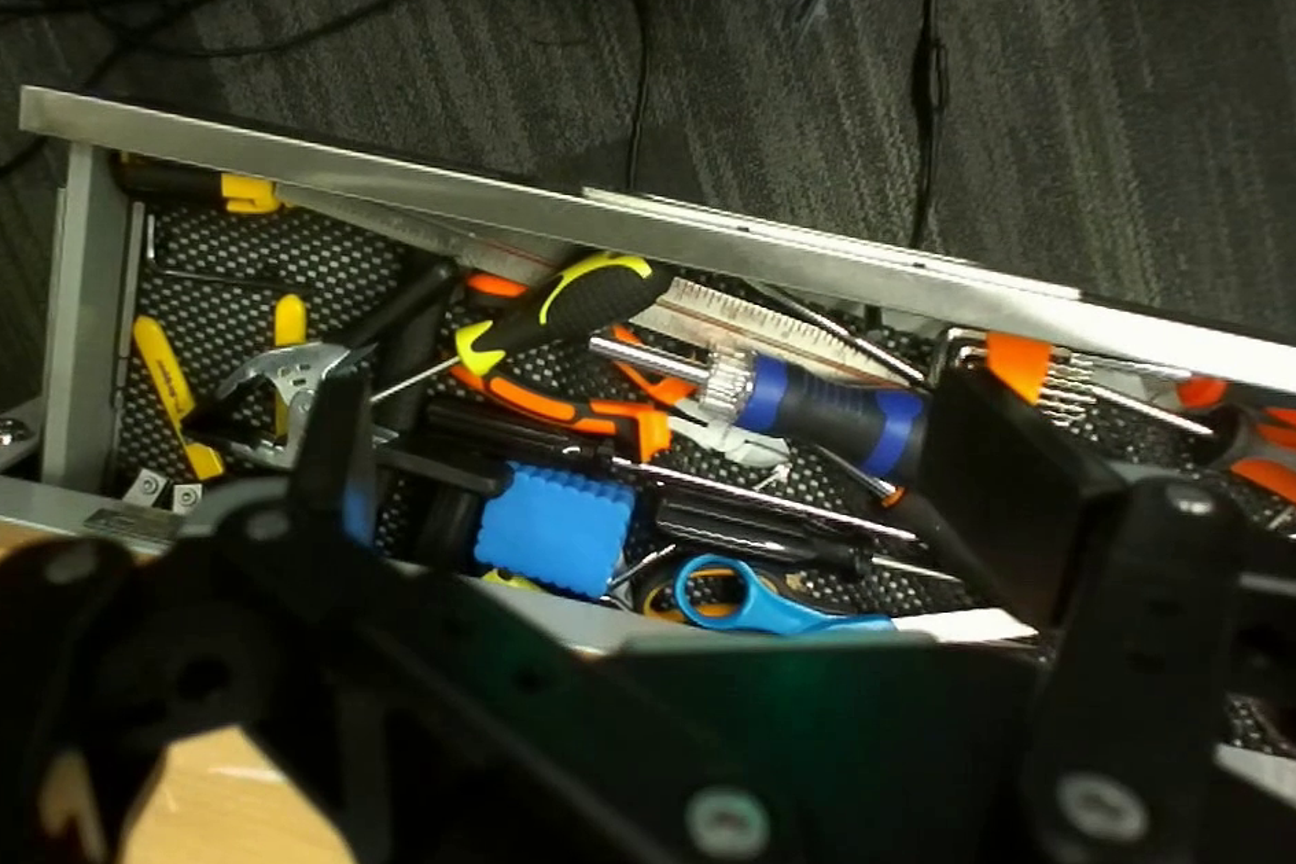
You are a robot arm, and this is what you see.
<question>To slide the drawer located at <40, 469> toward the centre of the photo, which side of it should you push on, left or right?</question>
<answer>left</answer>
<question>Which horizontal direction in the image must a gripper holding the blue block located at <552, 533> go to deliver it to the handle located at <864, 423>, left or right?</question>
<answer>right</answer>
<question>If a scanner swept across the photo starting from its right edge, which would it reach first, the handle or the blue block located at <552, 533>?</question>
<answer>the handle</answer>
